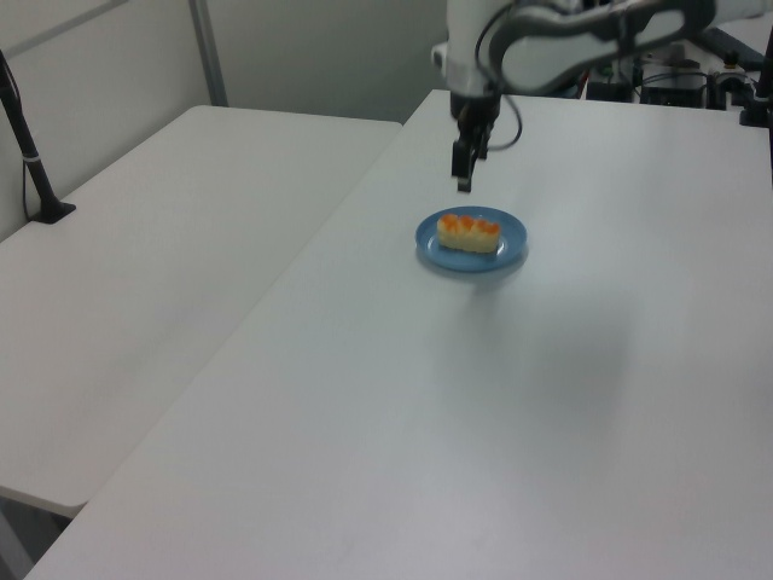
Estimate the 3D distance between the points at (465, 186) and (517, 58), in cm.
28.4
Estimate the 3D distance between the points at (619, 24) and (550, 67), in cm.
8.9
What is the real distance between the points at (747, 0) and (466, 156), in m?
0.41
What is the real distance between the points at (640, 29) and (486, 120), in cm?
28.0
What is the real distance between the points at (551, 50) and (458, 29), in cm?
15.8
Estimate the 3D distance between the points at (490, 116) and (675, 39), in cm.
29.3
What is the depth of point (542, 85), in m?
0.91
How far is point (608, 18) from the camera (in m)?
0.84
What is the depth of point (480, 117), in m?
1.07
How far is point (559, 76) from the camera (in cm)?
89.7
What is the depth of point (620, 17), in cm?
84.0
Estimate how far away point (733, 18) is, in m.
0.85
